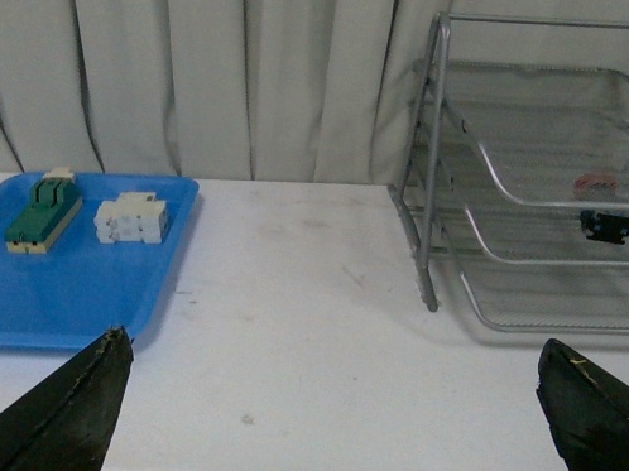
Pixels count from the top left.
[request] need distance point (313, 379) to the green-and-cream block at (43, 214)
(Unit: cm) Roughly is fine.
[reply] 37 cm
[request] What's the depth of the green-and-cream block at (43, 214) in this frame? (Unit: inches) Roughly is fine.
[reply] 22 in
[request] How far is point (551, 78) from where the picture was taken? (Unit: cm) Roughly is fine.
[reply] 66 cm
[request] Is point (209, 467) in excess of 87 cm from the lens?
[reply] No
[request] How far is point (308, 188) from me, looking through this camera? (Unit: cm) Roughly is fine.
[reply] 73 cm
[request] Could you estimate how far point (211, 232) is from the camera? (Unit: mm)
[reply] 616 mm
